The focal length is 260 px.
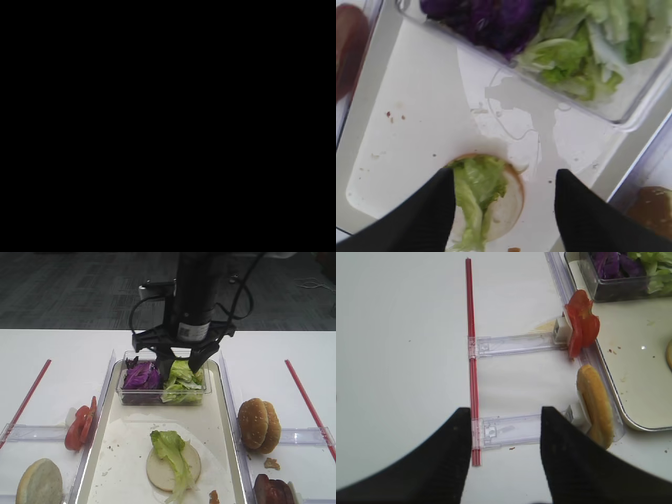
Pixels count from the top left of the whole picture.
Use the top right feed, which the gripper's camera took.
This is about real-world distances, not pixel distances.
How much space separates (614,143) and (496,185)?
0.12 meters

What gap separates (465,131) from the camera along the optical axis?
255 millimetres

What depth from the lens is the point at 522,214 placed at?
0.27m

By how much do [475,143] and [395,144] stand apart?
83 millimetres

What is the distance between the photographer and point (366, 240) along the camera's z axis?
0.07 metres

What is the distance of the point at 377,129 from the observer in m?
0.26

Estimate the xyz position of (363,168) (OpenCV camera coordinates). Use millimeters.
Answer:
(-152, 55, 278)

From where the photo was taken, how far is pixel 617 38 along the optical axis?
7.37 inches

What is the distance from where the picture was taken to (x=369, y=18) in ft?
0.73

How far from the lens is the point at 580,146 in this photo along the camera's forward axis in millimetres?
249

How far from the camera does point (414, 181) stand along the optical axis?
0.28 meters

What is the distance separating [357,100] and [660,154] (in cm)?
28.8

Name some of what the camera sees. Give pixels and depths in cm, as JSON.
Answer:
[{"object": "leaf", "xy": [476, 181], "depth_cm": 22.7}]

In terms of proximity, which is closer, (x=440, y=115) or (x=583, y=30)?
(x=583, y=30)

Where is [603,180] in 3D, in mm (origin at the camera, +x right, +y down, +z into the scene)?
(95, 60, 249)

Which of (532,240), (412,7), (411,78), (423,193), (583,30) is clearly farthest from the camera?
(532,240)

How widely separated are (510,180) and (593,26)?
0.15 meters
